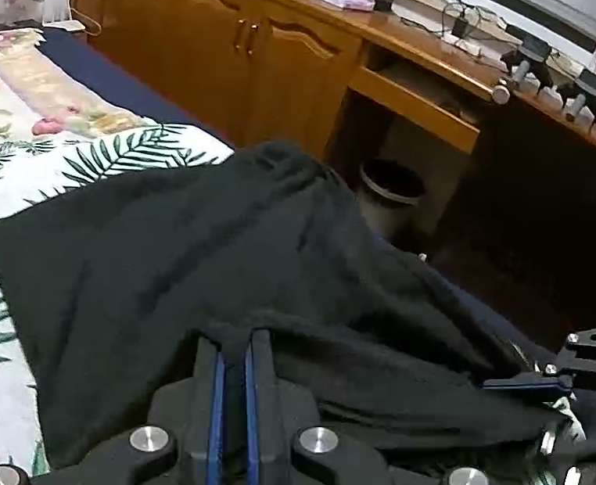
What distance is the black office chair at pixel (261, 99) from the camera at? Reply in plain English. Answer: The camera can't see the black office chair from here.
